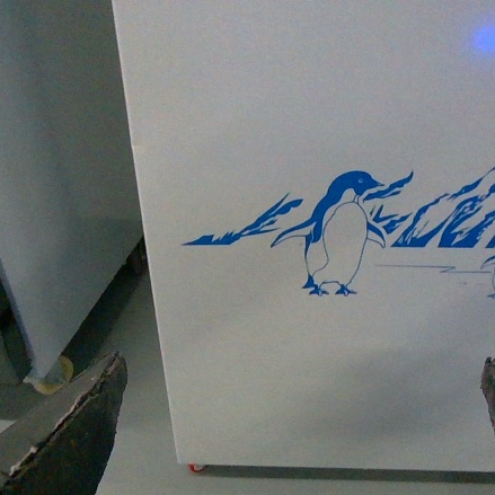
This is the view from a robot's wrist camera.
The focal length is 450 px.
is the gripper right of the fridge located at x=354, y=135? no
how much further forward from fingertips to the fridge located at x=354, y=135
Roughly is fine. 0.26 m
